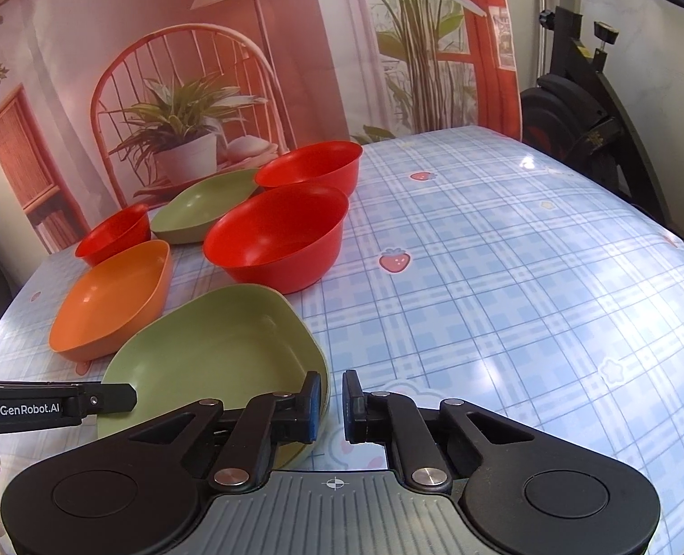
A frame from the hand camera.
How far from the orange plate at (112,295) is the blue plaid cloth at (504,277)?
=> 37.4cm
From this vantage point, how far off is the exercise bike at (585,120)?
=> 50.2cm
What's the range from the camera to the surface at (215,350)?
=> 19.4cm
